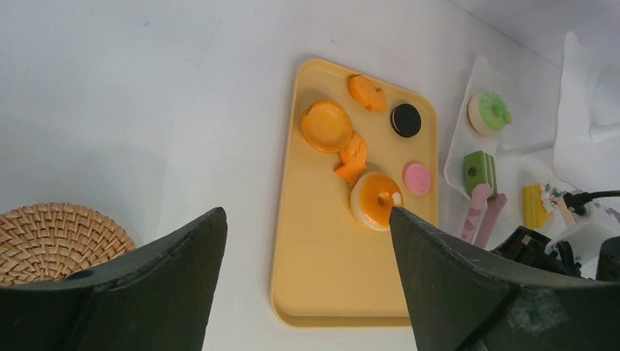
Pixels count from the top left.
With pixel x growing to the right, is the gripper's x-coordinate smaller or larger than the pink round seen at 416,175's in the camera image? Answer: smaller
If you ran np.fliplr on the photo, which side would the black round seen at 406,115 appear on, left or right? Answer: left
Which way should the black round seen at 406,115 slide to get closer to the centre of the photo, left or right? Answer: left
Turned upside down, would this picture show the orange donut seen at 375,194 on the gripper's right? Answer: no
